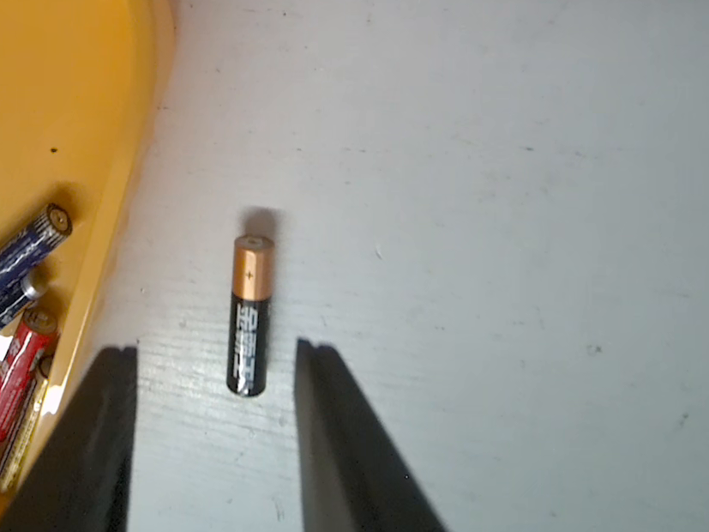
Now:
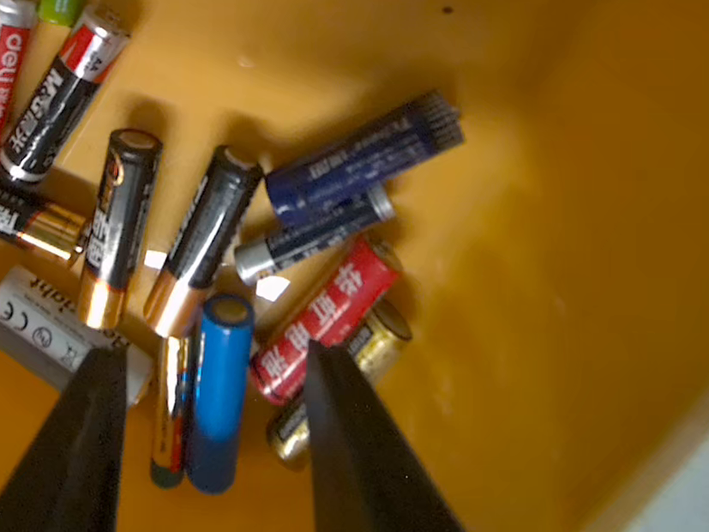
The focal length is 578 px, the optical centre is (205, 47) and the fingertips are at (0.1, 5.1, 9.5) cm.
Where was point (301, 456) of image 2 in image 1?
[13, 485]
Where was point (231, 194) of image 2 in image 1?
out of view
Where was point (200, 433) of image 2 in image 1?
out of view
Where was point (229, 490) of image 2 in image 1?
out of view
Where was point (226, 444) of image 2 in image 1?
out of view
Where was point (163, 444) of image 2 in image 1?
out of view
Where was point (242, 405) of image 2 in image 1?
out of view
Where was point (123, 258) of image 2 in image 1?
out of view
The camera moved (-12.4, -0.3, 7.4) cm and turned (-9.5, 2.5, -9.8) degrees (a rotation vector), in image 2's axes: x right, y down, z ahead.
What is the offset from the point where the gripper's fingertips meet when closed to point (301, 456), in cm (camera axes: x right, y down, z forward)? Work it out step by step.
Match in image 1: (13, 485)
Lens distortion: small
Corrected for the turn = (13, 485) rotated by (9.5, -2.5, 9.8) degrees = (-54, 320)
Shift in x = -54 - 301 = -355 px
Pixels from centre = -54 - 205 = -259 px
Depth = (focal length · move right - pixels from centre · move ahead) / shift = (578 · (-12.4) - (-259) · 7.4) / (-355) = (-7167.2 - (-1916.6)) / (-355) = -5250.6 / (-355) = 14.8 cm
Right of the camera ≈ 2.4 cm
Down from the camera ≈ 9.8 cm
Offset = (right, down, depth) - fingertips = (2.4, 9.8, 14.8) - (0.1, 5.1, 9.5) = (2.3, 4.7, 5.3) cm
Between the fingers? no
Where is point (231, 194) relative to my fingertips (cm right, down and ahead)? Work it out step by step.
Match in image 1: out of view, so can't triangulate
Depth by eye ≈ 14.2 cm
Right of the camera ≈ 0.6 cm
Down from the camera ≈ 3.4 cm
Offset = (right, down, depth) - fingertips = (0.6, 3.4, 14.2) - (0.1, 5.1, 9.5) = (0.5, -1.7, 4.7) cm
Between the fingers? no
